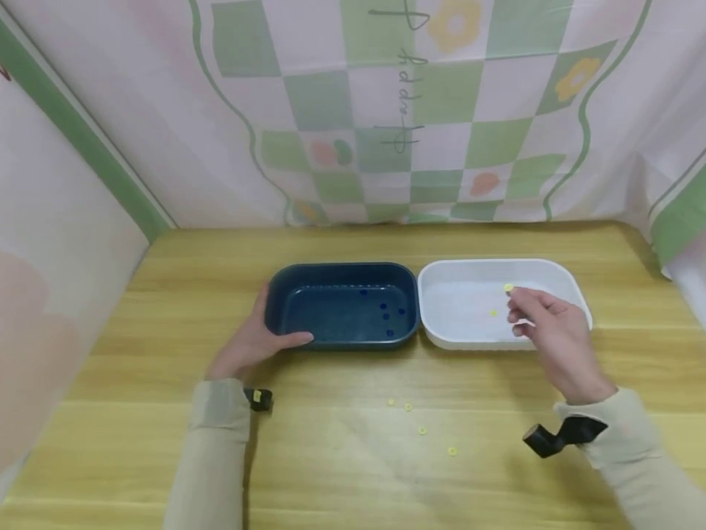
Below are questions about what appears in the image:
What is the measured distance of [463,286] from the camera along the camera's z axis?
1.895ft

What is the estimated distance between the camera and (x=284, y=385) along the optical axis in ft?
1.782

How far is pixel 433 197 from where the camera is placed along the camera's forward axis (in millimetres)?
668

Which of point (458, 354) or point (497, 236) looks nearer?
point (458, 354)

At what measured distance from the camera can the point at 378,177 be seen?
595 millimetres

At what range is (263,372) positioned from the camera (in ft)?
1.849

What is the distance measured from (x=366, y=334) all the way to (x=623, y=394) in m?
0.349

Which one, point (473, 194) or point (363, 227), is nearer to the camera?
point (473, 194)

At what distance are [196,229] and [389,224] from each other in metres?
0.432

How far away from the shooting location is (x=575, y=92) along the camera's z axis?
1.516 feet

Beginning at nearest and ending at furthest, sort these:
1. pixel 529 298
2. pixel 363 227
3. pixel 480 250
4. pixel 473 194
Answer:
pixel 529 298 → pixel 473 194 → pixel 480 250 → pixel 363 227

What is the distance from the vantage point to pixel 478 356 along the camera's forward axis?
552mm

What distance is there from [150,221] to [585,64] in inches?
32.01

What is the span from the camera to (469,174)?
57.4 cm

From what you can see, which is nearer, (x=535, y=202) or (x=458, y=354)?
(x=458, y=354)

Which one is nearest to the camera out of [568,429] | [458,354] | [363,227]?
[568,429]

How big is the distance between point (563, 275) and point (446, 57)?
0.396 m

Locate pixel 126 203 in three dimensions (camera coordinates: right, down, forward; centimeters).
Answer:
(-45.5, -13.8, 71.9)

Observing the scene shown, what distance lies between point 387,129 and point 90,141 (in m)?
0.508

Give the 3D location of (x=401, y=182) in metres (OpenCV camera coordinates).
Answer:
(0.083, -0.157, 0.600)

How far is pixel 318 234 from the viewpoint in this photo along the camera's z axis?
762 millimetres

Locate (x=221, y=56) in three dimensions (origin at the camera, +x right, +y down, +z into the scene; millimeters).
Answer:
(-163, -289, 442)

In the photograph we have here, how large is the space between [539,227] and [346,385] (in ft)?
1.716
